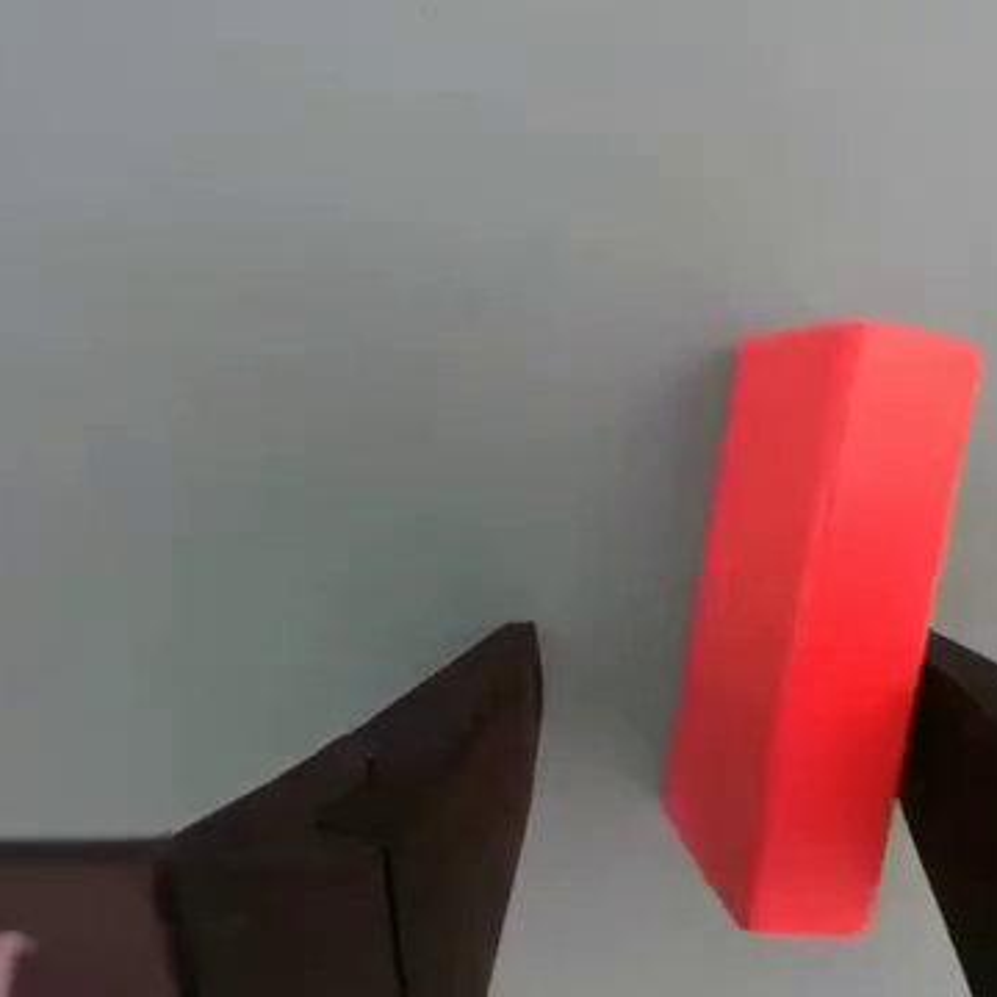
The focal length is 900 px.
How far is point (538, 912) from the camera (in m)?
0.112
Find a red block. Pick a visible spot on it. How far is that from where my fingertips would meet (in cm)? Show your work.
Where the fingertips would meet: at (705, 655), depth ~ 10.9 cm
Red block: at (857, 389), depth ~ 8.4 cm
Forward = object depth - fingertip depth = 8.4 - 10.9 = -2.5 cm
Right of the fingertips ~ 1.2 cm
Down from the fingertips ~ -2.9 cm
Total distance = sqrt(forward**2 + right**2 + down**2) = sqrt((-2.5)**2 + 1.2**2 + (-2.9)**2) = 4.0 cm
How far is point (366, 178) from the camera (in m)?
0.099
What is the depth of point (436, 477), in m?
0.104
